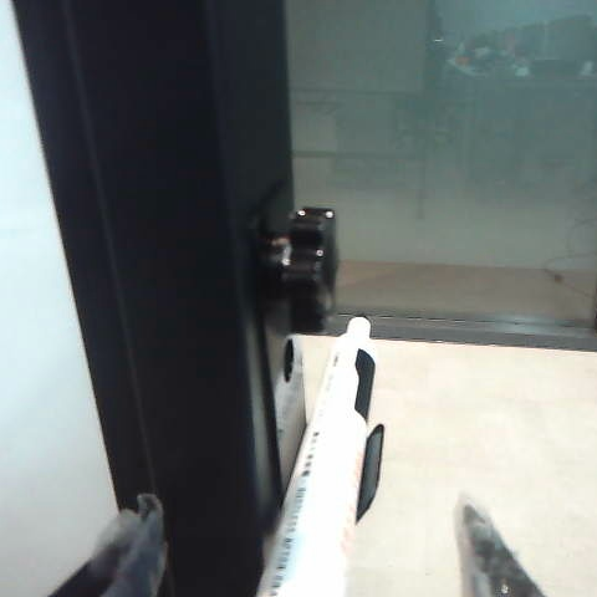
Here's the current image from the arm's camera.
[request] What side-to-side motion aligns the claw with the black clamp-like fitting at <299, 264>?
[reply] 0.2 centimetres to the left
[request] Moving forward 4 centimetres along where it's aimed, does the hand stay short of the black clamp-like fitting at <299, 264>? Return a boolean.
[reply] False
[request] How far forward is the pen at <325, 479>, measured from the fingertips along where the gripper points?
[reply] 1.7 centimetres
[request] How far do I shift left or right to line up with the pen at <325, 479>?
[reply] 0.1 centimetres to the right
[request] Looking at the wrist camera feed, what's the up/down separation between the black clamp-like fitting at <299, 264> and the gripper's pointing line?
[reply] 3.7 centimetres up
